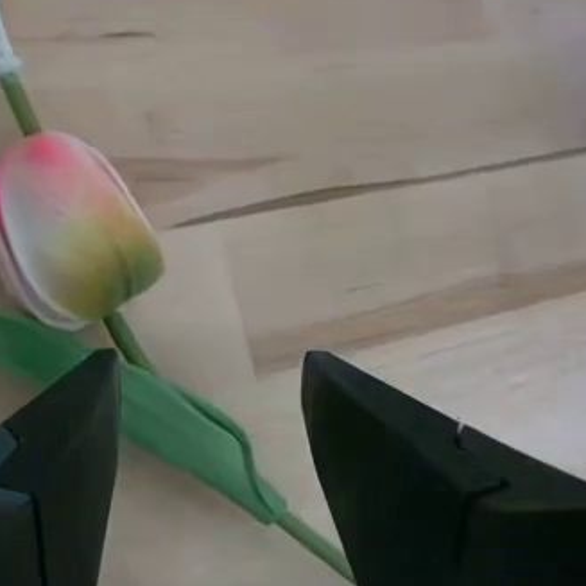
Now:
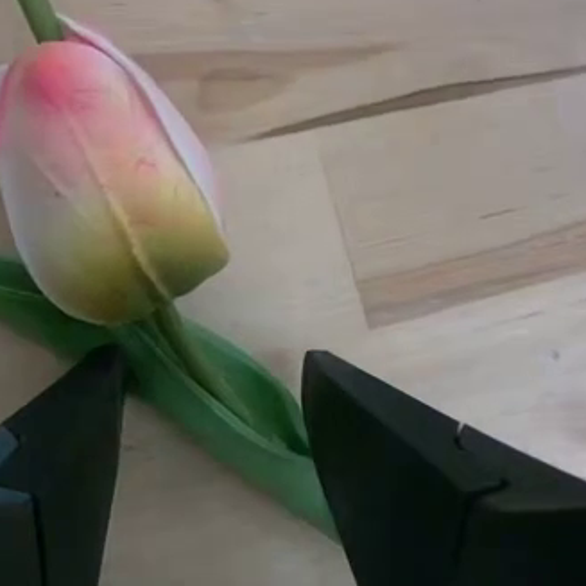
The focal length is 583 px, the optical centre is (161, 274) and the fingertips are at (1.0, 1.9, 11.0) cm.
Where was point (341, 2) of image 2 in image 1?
[244, 124]
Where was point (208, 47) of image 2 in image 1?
[140, 155]
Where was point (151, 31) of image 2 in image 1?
[96, 141]
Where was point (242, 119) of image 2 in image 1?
[165, 211]
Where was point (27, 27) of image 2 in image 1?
[16, 127]
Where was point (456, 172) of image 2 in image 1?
[326, 256]
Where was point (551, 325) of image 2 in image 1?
[396, 375]
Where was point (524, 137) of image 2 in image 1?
[379, 230]
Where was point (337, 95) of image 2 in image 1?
[239, 195]
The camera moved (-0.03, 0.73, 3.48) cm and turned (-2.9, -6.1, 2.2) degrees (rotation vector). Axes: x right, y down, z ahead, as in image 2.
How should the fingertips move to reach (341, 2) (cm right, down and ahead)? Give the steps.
Match in image 1: (244, 124)
Lens distortion: small
Without the rotation = (244, 124) rotated by (2.9, 6.1, -2.2) degrees = (304, 84)
Parallax in y = 84 - 2 = 82 px
Pixels from centre = 84 - 274 = -190 px
Depth = (focal length × move down - pixels from centre × move ahead) / parallax = (583 × 0.73 - (-190) × 3.48) / 82 = (425.59 - (-661.2)) / 82 = 1086.79 / 82 = 13.3 cm
Right of the camera = (x - centre x) × depth / focal length = (341 - 161) × 13.3 / 583 = 4.1 cm
Down from the camera = (y - centre y) × depth / focal length = (2 - 274) × 13.3 / 583 = -6.2 cm
Offset = (right, down, depth) - fingertips = (4.1, -6.2, 13.3) - (1.0, 1.9, 11.0) = (3.1, -8.1, 2.3) cm
Between the fingers? no
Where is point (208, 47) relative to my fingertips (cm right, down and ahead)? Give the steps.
Match in image 1: (140, 155)
Lens distortion: small
Without the rotation = (140, 155) rotated by (2.9, 6.1, -2.2) degrees = (197, 123)
Parallax in y = 123 - 47 = 76 px
Pixels from centre = 123 - 274 = -151 px
Depth = (focal length × move down - pixels from centre × move ahead) / parallax = (583 × 0.73 - (-151) × 3.48) / 76 = (425.59 - (-525.48)) / 76 = 951.07 / 76 = 12.5 cm
Right of the camera = (x - centre x) × depth / focal length = (208 - 161) × 12.5 / 583 = 1.0 cm
Down from the camera = (y - centre y) × depth / focal length = (47 - 274) × 12.5 / 583 = -4.9 cm
Offset = (right, down, depth) - fingertips = (1.0, -4.9, 12.5) - (1.0, 1.9, 11.0) = (0.0, -6.8, 1.5) cm
Between the fingers? no
